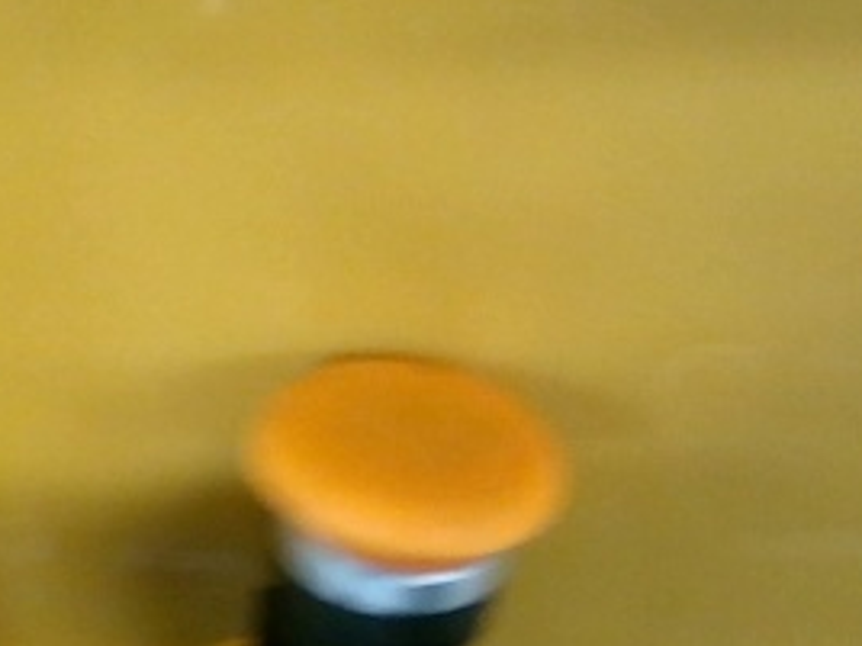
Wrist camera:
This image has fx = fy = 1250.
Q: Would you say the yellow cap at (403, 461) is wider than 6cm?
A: no
